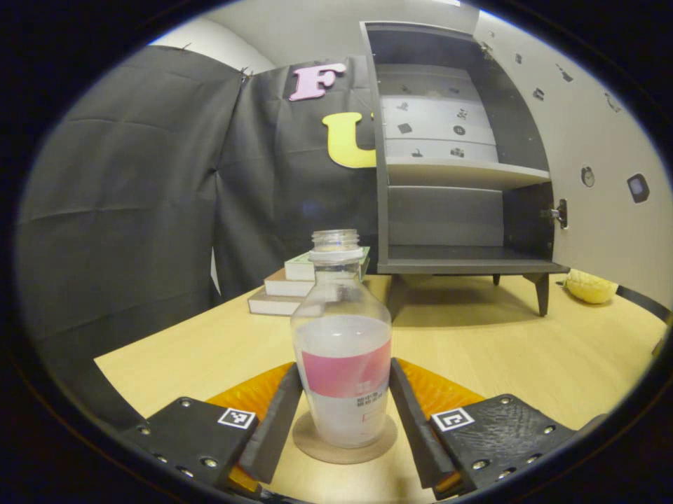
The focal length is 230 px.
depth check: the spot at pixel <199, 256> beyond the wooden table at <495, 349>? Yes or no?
yes

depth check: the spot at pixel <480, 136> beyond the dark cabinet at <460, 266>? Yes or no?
yes

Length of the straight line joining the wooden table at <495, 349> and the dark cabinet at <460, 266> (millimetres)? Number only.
178

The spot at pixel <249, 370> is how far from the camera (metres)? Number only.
0.275

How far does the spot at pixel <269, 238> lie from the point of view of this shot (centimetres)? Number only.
96.0

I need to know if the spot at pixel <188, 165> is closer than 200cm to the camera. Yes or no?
yes

